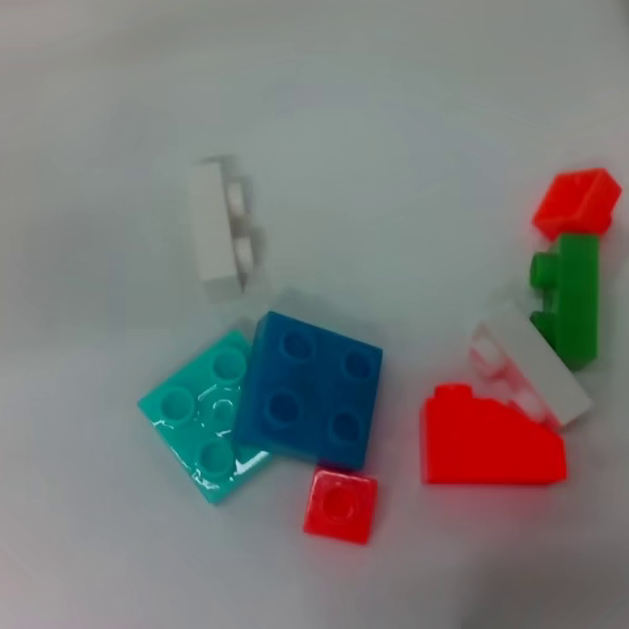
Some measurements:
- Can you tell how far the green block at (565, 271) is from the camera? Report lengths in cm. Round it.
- 20 cm
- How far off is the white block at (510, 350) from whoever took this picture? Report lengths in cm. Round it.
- 19 cm
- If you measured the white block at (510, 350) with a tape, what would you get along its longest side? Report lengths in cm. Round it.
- 3 cm
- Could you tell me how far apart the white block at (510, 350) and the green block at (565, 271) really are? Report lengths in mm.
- 25 mm
